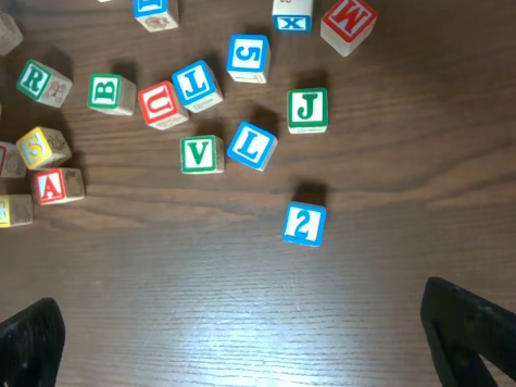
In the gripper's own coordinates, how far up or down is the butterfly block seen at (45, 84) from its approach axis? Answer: up 2.6 centimeters
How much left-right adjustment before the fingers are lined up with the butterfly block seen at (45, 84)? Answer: left 17.2 centimeters
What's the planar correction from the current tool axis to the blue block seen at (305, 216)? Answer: right 5.6 centimeters, down 6.1 centimeters
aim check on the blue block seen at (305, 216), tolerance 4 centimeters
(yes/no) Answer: no
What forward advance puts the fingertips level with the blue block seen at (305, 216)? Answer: 16.7 centimeters
